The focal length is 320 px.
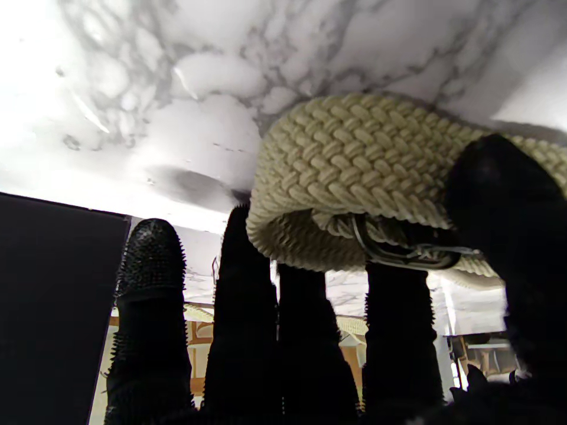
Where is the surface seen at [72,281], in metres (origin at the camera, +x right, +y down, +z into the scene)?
(-0.087, 0.029, 0.141)

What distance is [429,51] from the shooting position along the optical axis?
0.243 ft

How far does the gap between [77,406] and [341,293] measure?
252 mm

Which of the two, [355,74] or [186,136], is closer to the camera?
[355,74]

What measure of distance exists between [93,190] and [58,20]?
7.8 centimetres

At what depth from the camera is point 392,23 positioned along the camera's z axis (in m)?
0.069

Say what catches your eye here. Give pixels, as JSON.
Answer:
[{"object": "metal buckle", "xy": [409, 254]}]

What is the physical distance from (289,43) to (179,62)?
0.088 ft

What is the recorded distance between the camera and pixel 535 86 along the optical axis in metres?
0.082

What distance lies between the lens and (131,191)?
13.8 centimetres

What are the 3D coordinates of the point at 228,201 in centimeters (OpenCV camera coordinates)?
(-2.4, -0.5, 14.6)

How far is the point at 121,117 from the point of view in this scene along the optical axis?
0.098 m

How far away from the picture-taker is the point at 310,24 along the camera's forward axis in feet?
0.229

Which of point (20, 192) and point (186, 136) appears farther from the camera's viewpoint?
point (20, 192)

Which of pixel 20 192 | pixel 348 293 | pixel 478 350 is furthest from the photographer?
pixel 478 350

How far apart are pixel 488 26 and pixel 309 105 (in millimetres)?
43

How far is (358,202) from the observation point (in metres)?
0.073

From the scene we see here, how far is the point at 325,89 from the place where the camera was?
77mm
